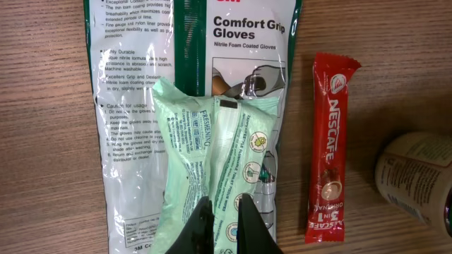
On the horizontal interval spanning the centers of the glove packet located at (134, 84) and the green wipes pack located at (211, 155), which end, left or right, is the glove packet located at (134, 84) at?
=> Left.
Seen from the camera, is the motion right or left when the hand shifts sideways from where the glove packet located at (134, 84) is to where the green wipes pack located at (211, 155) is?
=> Right.
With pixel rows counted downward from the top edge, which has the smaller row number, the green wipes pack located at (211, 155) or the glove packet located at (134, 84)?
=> The glove packet.
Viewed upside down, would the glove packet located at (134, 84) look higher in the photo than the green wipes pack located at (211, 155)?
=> No.
